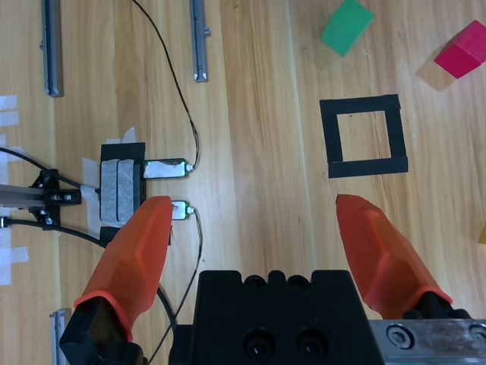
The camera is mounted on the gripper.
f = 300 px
Where along the depth axis is the black tape square at (358, 105), counting from the camera? Report lengths in mm. No need to be exact. Spell it out.
three hundred eighty-three millimetres
Hey, how wide's the black tape square at (358, 105)? Report lengths in mm. No need to be exact. Spell it out.
one hundred one millimetres
If I drew a straight line from the red cube at (462, 51) to the teal-green cube at (347, 26), how long would it be? Report lengths in mm. No need to be exact. Spell it out.
one hundred forty-one millimetres
